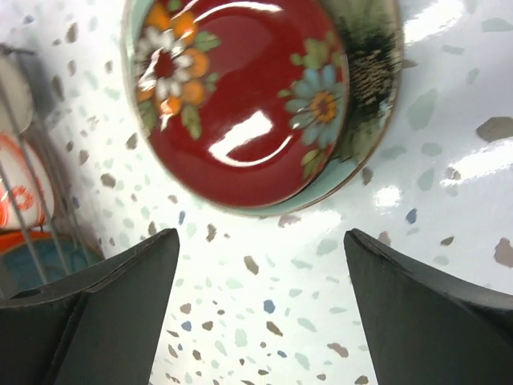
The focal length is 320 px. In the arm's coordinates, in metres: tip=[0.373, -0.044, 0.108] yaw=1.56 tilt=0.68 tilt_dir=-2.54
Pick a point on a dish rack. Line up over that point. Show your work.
Dish rack: pixel (36, 134)
Spot straight below the gripper: (307, 190)
Gap right in the image ~ -0.285 m
Gap up in the image ~ 0.022 m
Image right, in the arm's axes = (cos(yaw), sin(yaw)) = (cos(1.56), sin(1.56)) = (0.011, 1.000)
Image up, in the arm's axes = (-sin(yaw), cos(yaw)) = (-1.000, 0.011)
Move = gap right * image right + gap up * image up = -0.285 * (0.011, 1.000) + 0.022 * (-1.000, 0.011) = (-0.025, -0.285) m
Target = tip + move = (0.373, -0.044) + (-0.025, -0.285) = (0.348, -0.329) m
Length of the move = sqrt((-0.025)**2 + (-0.285)**2) = 0.286 m
Lined up before moving (within 0.02 m)? 0.286 >= 0.02, so no
